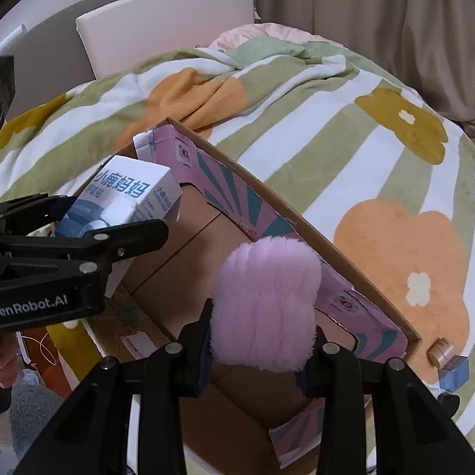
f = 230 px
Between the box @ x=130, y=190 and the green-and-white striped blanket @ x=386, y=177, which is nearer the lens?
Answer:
the box
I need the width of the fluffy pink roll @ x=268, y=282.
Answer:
about 0.038 m
